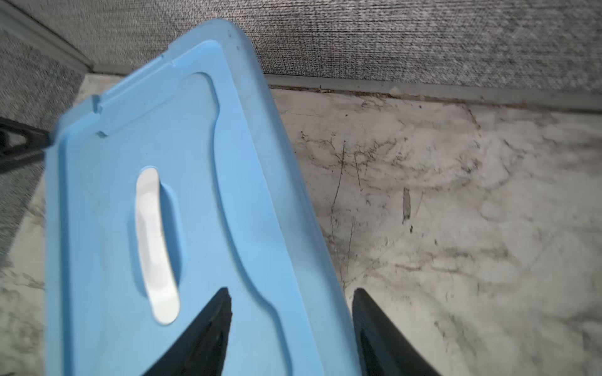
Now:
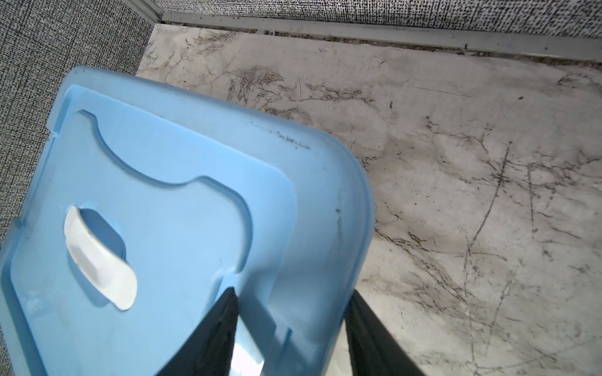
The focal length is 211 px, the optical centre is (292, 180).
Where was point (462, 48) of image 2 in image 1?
[318, 88]
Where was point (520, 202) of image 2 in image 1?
[353, 175]
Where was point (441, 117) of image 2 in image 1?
[309, 130]
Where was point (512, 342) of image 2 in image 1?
[358, 259]
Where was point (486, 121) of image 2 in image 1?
[332, 130]
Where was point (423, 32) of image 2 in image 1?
[296, 78]
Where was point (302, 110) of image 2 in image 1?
hidden
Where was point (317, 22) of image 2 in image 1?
hidden
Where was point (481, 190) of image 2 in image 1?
[334, 171]
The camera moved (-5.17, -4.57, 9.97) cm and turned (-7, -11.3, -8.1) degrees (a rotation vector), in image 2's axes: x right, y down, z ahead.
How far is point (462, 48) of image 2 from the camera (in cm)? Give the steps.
Same point in image 1: (318, 88)
Lens distortion: small, but non-square pixels can throw off triangulation
Depth ≈ 23.5 cm
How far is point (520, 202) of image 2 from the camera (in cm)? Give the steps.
Same point in image 1: (353, 175)
Lens distortion: small
Corrected for the turn = (353, 175) rotated by (7, 11.3, 8.1) degrees = (404, 160)
Parallax in x = 404 - 520 = -116 px
Pixels from centre = 404 - 292 = 112 px
Depth = (focal length · move right - pixels from centre · move ahead) / parallax = (211 · (-5.17) - 112 · 9.97) / (-116) = (-1090.87 - 1116.64) / (-116) = -2207.51 / (-116) = 19.0 cm
